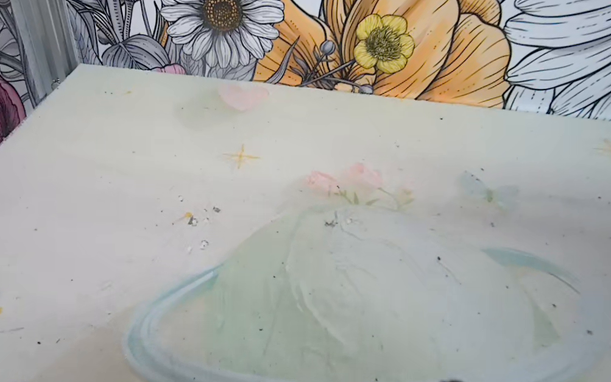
Input: How far is the surface at 80,277 from where the picture was taken, in m? Use a full sentence.
Output: Along the camera's viewing axis, the surface at 80,277 is 0.234m out.
Input: Figure out the depth difference between the surface at 521,287 and the closer surface at 390,360
Report lengths in m. Use a full sentence.
Output: Relative to the camera, the surface at 521,287 is deeper than the surface at 390,360 by 0.050m.
Input: camera to the surface at 266,95 distance pls
Report lengths in m. Use a full sentence.
Output: The surface at 266,95 lies at roughly 0.414m from the camera.
Input: From where this photo was taken, how far away is the surface at 1,89, in m? Use a full sentence.
Output: Looking through the camera, the surface at 1,89 is about 0.366m away.
Input: Looking at this photo, what's the depth of the surface at 22,193, in m? Use a full sentence.
Output: The surface at 22,193 lies at roughly 0.273m from the camera.
Input: If you measured straight from the surface at 80,277 to the surface at 37,131 with a ruler, what would you get, in m? Use a full sentence.
Output: The surface at 80,277 and the surface at 37,131 are 0.167m apart.
